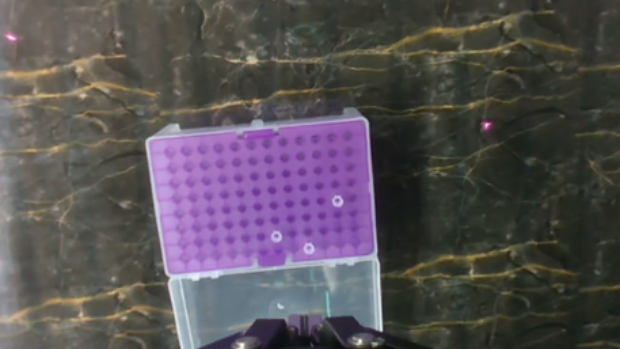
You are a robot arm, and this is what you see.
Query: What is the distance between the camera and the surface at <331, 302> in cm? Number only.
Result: 39.9
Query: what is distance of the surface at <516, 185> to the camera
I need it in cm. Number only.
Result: 38.5
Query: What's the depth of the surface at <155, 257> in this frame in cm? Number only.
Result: 39.1
